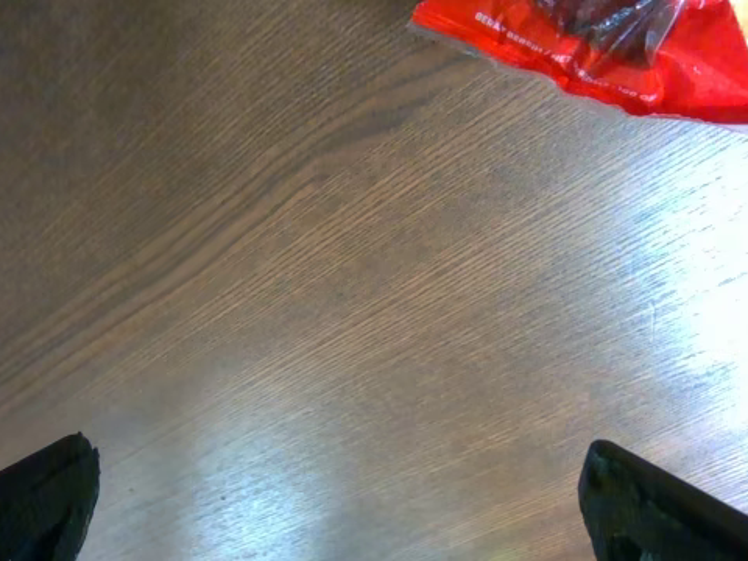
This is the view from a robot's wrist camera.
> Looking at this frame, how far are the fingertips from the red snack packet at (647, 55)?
14.3 centimeters
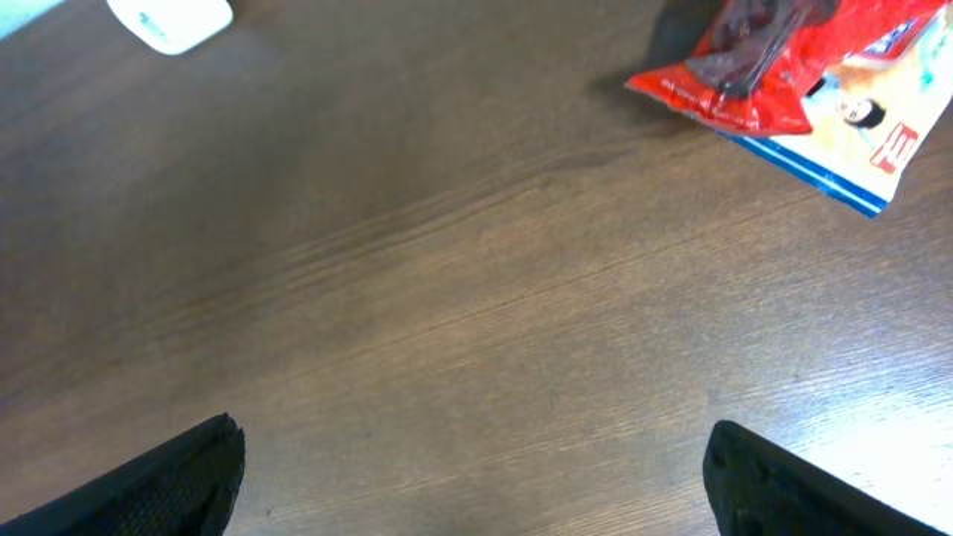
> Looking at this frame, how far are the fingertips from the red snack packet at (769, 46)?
27.6 centimeters
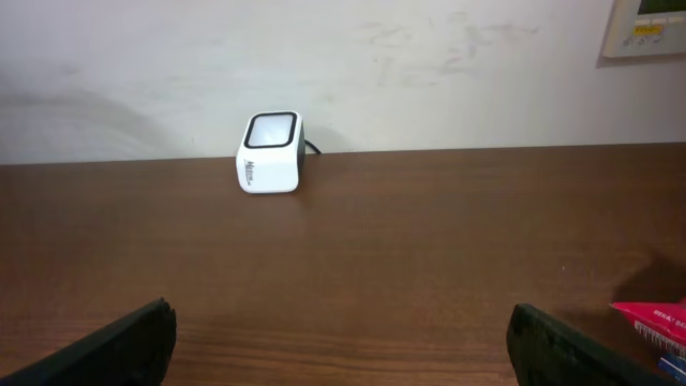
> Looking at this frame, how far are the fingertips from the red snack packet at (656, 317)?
24.9 centimeters
